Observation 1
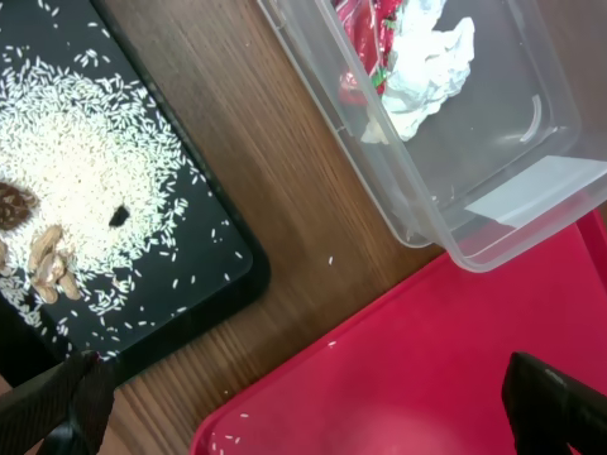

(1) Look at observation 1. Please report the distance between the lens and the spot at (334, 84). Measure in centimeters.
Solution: ~29.8 cm.
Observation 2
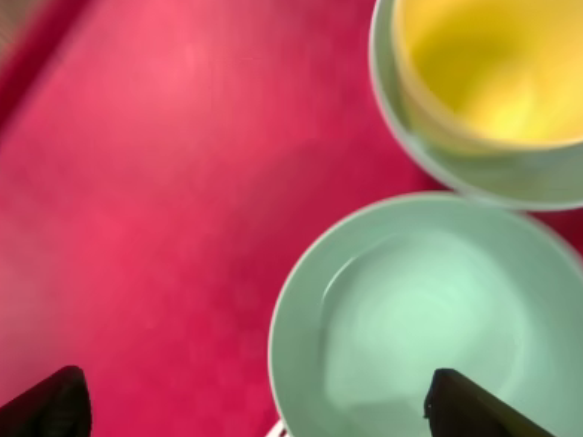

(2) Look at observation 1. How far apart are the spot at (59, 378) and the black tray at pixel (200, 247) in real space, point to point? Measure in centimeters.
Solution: ~23.5 cm.
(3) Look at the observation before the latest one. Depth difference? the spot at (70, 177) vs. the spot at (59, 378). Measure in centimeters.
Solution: ~20.8 cm.
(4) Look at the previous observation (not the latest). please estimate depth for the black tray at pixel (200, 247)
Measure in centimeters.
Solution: ~31.0 cm.
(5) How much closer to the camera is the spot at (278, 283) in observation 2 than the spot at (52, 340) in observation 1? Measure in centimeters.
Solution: 7.2 cm.
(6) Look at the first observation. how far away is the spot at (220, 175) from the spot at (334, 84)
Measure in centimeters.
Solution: ~10.7 cm.
